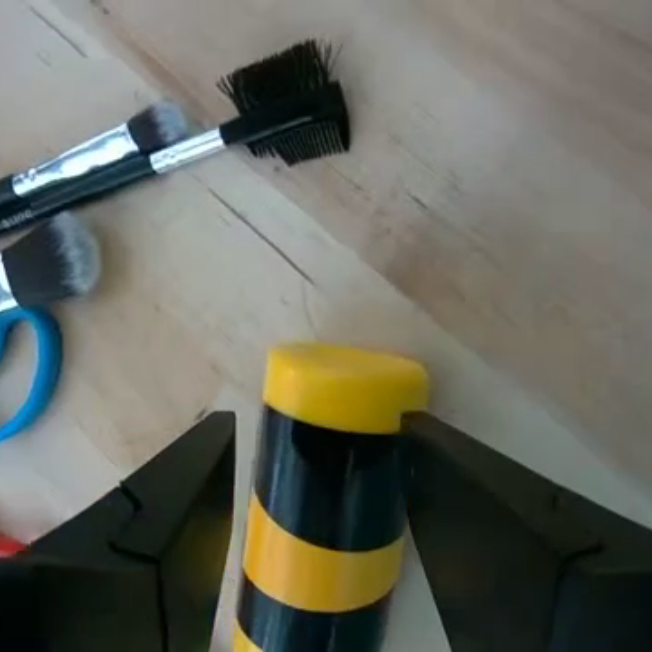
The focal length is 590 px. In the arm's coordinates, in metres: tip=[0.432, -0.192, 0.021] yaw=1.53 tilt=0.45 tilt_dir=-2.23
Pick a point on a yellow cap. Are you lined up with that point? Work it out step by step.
Yellow cap: pixel (339, 392)
Where the gripper would land: (322, 434)
Error right in the picture ≈ 0.004 m
Error up in the picture ≈ 0.008 m
Picture right, in the arm's axes = (cos(yaw), sin(yaw)) = (cos(1.53), sin(1.53)) = (0.041, 0.999)
Picture up, in the arm's axes = (-sin(yaw), cos(yaw)) = (-0.999, 0.041)
Move = error right × picture right + error up × picture up = 0.004 × (0.041, 0.999) + 0.008 × (-0.999, 0.041) = (-0.008, 0.004) m
New position = tip + move = (0.432, -0.192) + (-0.008, 0.004) = (0.424, -0.188) m
Distance to move = √((-0.008)² + 0.004²) = 0.009 m
Lined up (within 0.02 m)? 0.009 < 0.02, so yes
